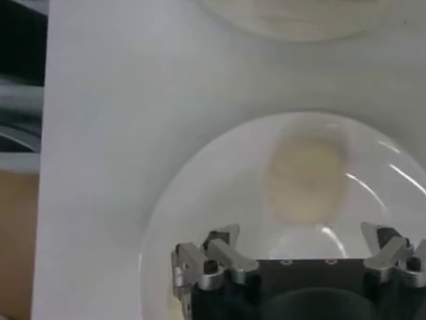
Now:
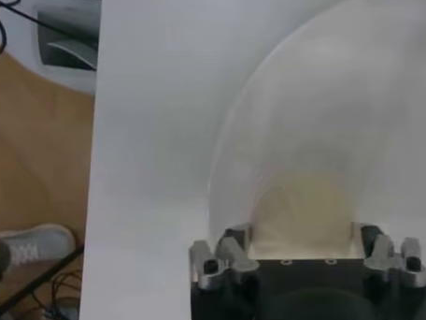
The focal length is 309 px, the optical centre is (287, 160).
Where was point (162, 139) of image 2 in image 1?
[99, 235]
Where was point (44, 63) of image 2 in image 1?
out of view
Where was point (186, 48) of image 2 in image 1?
[114, 164]
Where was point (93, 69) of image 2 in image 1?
[34, 150]
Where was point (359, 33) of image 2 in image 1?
[238, 146]
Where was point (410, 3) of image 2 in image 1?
[271, 122]
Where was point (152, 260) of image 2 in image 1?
out of view
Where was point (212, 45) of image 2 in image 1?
[135, 160]
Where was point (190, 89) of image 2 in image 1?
[119, 194]
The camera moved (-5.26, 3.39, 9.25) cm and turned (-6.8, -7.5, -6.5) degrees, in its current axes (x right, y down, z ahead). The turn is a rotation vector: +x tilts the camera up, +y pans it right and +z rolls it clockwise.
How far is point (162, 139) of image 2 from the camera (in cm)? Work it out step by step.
Same point in image 1: (99, 235)
Lens distortion: small
With the camera's turn undone = (99, 235) rotated by (6.8, 7.5, 6.5) degrees = (149, 176)
Parallax in y = 176 − 139 = 37 px
Pixels from centre = 176 − 160 = 16 px
Depth = (focal length × move down − pixels from centre × move ahead) / parallax = (309 × 3.39 − 16 × 9.25) / 37 = (1047.51 − 148) / 37 = 899.51 / 37 = 24.3 cm
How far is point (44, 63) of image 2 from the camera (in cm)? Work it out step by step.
Same point in image 1: out of view, so can't triangulate
Depth by eye ≈ 71.6 cm
